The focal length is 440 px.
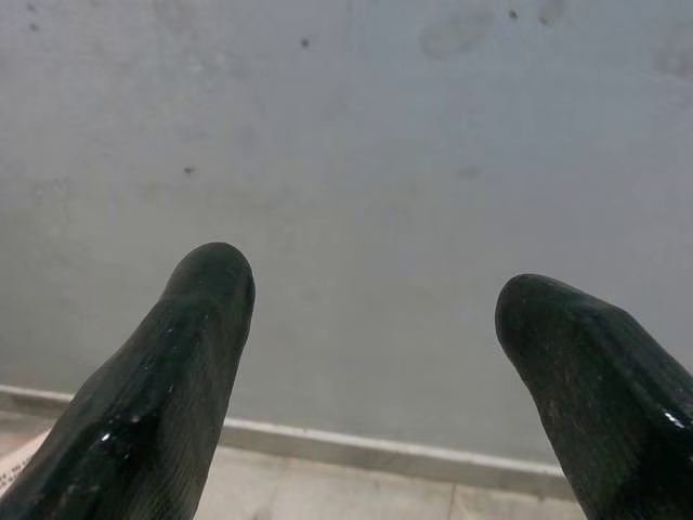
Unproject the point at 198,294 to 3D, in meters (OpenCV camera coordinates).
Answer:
(-0.027, 0.006, 0.076)

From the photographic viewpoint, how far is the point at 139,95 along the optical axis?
1.849ft

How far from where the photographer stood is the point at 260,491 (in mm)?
832

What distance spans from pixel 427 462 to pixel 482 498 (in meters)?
0.129

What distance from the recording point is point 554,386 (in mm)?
79

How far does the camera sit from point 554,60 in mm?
487

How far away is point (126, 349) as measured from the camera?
0.063m

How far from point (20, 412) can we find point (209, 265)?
110.0cm

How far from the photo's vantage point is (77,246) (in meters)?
0.743

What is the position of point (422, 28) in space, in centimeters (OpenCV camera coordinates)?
(8.1, -26.3, 48.6)

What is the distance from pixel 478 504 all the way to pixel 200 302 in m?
0.927

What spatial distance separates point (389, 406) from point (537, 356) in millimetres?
755

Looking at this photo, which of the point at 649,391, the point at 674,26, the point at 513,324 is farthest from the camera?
the point at 674,26

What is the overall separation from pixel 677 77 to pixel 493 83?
200 millimetres

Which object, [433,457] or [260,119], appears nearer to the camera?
[260,119]

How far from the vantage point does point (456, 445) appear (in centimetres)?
82.3

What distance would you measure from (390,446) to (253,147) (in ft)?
2.000

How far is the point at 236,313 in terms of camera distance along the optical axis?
86 millimetres

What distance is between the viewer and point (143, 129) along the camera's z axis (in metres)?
0.586

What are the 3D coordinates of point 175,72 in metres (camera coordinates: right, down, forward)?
(-0.222, -0.240, 0.543)

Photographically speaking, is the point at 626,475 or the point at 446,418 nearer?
the point at 626,475

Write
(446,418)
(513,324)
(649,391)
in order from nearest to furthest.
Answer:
1. (649,391)
2. (513,324)
3. (446,418)

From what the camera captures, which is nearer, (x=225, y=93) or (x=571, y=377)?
(x=571, y=377)
